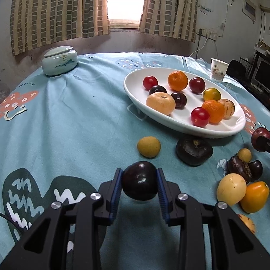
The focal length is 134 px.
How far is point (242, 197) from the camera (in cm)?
10.4
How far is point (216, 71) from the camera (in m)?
0.384
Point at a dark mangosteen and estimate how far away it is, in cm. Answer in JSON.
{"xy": [194, 150], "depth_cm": 15.0}
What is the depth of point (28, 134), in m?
0.164
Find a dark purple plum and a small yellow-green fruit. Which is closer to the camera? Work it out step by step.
Dark purple plum: pixel (139, 183), depth ≈ 10.3 cm
Small yellow-green fruit: pixel (149, 146), depth ≈ 15.3 cm
Comparison: 10.3 < 15.3
Answer: dark purple plum
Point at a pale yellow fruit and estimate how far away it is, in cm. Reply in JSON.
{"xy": [231, 188], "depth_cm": 10.7}
